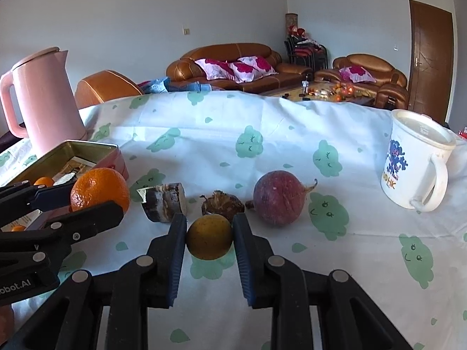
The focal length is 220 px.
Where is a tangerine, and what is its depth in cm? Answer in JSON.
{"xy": [100, 191], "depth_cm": 13.4}
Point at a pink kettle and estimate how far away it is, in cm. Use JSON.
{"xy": [43, 101], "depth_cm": 32.5}
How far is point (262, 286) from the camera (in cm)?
6.8
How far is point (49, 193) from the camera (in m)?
0.14
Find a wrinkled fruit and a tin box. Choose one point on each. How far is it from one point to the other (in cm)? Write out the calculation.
Wrinkled fruit: pixel (222, 202), depth ≈ 20.3 cm
Tin box: pixel (89, 147), depth ≈ 30.7 cm
Gap across the image ≈ 21.2 cm
Depth gap = 30.7 - 20.3 = 10.4 cm
Distance = √(gap across the image² + depth gap²) = √(21.2² + 10.4²) = 23.6 cm
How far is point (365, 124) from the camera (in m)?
0.27
